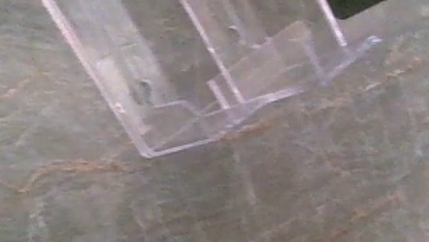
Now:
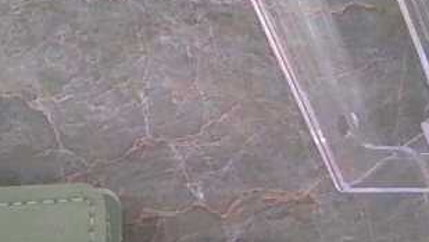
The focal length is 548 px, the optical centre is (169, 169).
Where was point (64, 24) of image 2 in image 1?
out of view
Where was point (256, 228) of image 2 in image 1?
[60, 200]
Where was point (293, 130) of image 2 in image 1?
[89, 100]
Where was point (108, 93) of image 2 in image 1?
out of view
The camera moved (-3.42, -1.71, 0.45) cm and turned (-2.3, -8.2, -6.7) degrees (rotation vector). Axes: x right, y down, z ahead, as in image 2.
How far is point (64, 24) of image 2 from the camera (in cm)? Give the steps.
Match in image 1: out of view, so can't triangulate
Estimated depth ≈ 13.4 cm
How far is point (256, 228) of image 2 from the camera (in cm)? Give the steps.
Match in image 1: (60, 200)
Lens distortion: small
With the camera's turn undone = (60, 200) rotated by (2.3, 8.2, 6.7) degrees = (138, 169)
Shift in x = 138 − 256 = -118 px
Pixels from centre = 138 − 169 = -31 px
Depth = (focal length × move right − pixels from centre × move ahead) / shift = (548 × (-3.42) − (-31) × 0.45) / (-118) = (-1874.16 − (-13.95)) / (-118) = -1860.21 / (-118) = 15.8 cm
